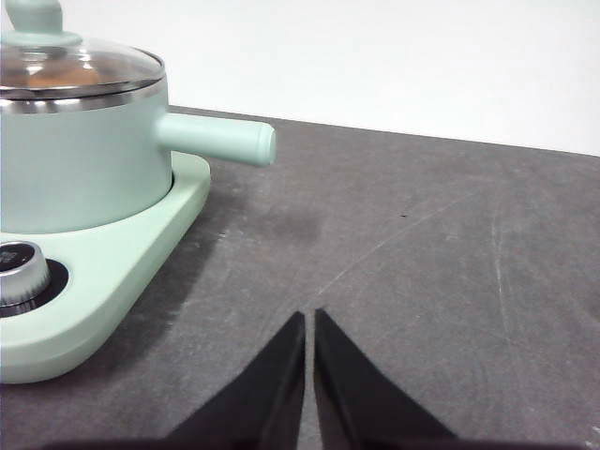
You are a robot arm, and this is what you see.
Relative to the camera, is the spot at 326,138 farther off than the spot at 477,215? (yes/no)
Yes.
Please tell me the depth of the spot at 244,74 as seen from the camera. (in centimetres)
69.3 centimeters.
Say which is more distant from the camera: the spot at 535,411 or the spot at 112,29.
The spot at 112,29.
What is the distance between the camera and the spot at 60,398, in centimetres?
23.7 centimeters.
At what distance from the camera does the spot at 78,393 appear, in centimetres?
24.2 centimeters.
